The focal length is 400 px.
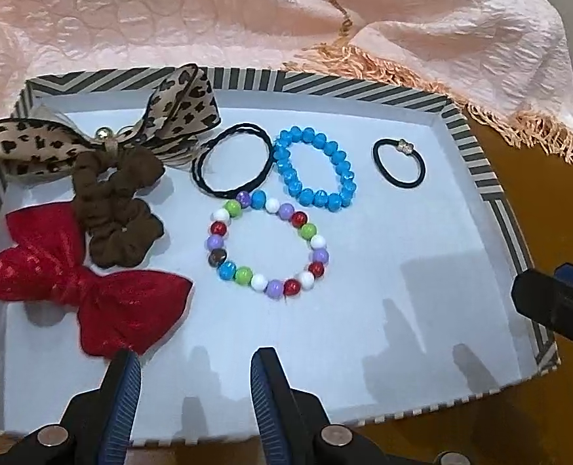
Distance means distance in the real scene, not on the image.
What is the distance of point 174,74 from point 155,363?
6.49 inches

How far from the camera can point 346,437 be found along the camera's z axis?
0.255ft

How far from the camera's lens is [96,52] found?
293 mm

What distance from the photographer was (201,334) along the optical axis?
0.651 ft

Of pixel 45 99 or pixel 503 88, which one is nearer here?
pixel 45 99

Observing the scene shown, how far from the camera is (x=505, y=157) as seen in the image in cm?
35.3

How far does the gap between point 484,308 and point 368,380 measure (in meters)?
0.106

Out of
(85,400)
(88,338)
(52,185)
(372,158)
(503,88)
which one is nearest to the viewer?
(85,400)

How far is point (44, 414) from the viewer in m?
0.155

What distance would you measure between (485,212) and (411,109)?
0.103 meters

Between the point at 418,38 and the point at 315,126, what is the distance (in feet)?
0.555

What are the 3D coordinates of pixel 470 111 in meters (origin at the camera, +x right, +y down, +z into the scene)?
(0.196, -0.124, 0.376)

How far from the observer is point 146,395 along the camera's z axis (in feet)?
0.575

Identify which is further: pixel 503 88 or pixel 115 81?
pixel 503 88

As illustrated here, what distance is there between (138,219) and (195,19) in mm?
207

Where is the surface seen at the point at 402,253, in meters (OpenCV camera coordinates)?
(0.077, 0.012, 0.256)

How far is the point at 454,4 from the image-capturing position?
31.7 centimetres

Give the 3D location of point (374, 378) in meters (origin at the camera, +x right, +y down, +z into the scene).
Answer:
(0.051, 0.078, 0.208)

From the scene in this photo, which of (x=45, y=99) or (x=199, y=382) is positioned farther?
(x=45, y=99)

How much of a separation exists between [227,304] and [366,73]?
258 mm

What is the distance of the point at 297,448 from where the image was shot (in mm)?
77

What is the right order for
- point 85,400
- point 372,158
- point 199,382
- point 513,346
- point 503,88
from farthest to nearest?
point 503,88 > point 372,158 > point 513,346 > point 199,382 > point 85,400

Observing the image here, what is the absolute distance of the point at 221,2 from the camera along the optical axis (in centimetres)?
29.5
